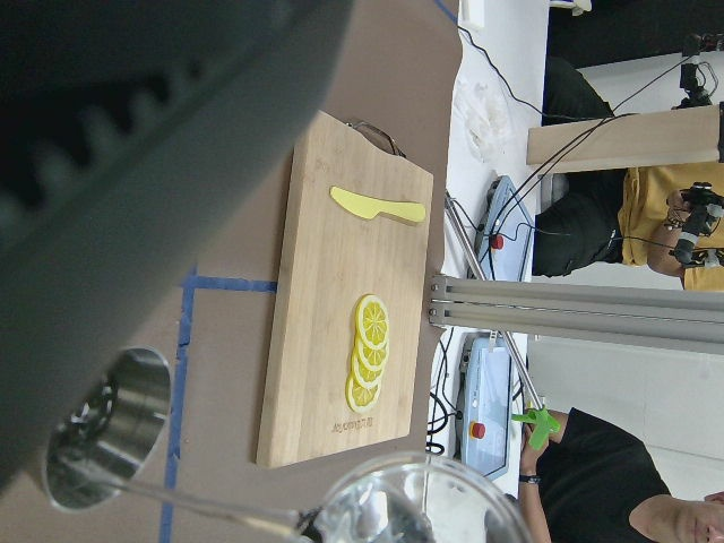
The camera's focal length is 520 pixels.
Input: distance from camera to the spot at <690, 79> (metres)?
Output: Around 1.268 m
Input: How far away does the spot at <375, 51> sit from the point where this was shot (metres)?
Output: Around 0.588 m
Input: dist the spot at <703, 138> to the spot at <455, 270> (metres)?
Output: Around 0.602 m
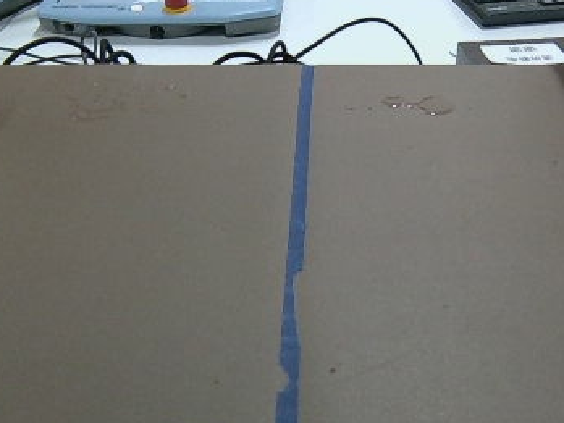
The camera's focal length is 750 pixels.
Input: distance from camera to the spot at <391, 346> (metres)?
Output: Around 0.365 m
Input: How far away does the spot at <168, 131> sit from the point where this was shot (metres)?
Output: Around 0.547 m
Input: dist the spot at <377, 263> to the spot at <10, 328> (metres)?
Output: Around 0.193 m
